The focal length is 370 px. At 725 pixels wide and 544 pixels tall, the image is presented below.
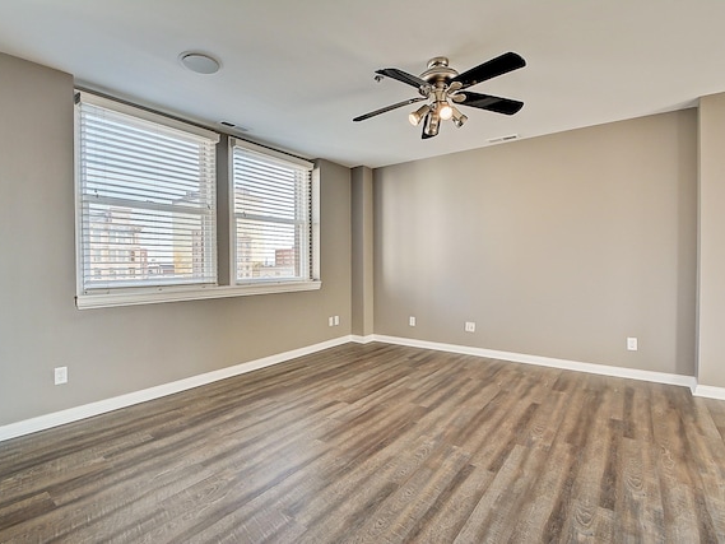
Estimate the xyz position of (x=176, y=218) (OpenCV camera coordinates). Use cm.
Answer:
(-174, -50, 341)

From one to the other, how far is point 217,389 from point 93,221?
5.91ft

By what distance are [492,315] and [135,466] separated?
3.94 m

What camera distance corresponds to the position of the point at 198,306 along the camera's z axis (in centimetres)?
358

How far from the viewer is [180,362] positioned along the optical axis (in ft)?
11.2

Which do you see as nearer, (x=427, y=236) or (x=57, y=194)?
(x=57, y=194)

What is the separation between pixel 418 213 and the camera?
5.24m

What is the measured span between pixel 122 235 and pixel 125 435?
61.6 inches

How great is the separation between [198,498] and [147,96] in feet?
9.87

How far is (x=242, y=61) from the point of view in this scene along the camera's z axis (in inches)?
99.5

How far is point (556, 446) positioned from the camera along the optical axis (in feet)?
8.08

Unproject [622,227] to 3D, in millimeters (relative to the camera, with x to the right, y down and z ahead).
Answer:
(2649, -457, 3923)

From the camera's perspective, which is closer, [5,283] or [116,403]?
[5,283]

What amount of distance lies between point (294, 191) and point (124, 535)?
3.85m

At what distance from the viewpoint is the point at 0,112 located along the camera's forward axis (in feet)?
7.85

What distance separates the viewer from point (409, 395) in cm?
336

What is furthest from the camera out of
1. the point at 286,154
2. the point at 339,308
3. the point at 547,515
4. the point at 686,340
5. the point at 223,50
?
the point at 339,308

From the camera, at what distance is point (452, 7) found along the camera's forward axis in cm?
203

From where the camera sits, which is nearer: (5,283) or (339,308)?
(5,283)

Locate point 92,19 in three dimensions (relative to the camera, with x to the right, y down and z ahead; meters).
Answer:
(-1.54, -1.44, 2.06)

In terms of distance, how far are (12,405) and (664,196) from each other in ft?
18.7

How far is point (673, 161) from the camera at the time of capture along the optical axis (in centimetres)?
368

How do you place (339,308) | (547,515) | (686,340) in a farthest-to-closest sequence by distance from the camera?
(339,308)
(686,340)
(547,515)
